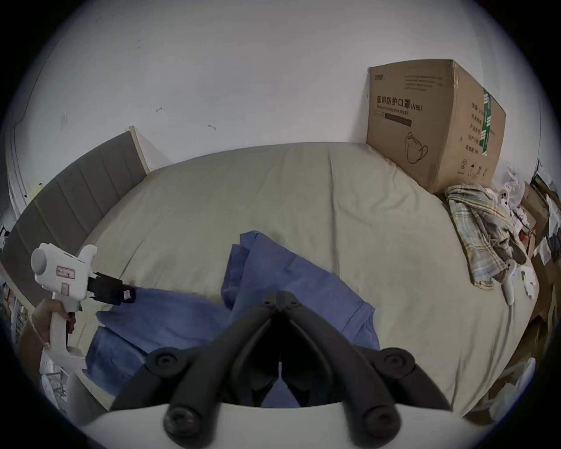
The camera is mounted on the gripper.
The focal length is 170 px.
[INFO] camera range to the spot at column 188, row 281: 25.9cm
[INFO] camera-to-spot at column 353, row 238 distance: 30.3cm
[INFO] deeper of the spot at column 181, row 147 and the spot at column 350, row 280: the spot at column 181, row 147
